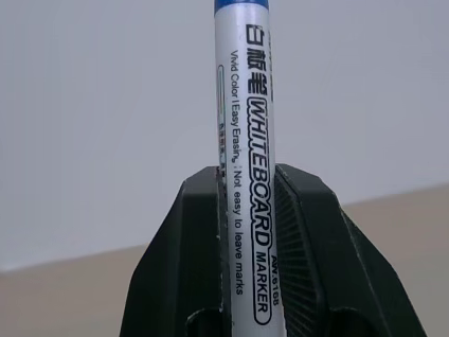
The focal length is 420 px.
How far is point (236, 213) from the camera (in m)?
0.09
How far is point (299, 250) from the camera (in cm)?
7.0
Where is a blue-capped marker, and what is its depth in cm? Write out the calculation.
Location: (245, 206)
Edges: (220, 145), (272, 143)
Size in the image = sqrt((272 - 220)^2 + (145 - 143)^2) = 52 px
True size ≈ 1.2 cm
Distance = focal length * true size / size in the image = 420 * 1.2 / 52 = 9.7 cm
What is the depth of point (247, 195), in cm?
9.1
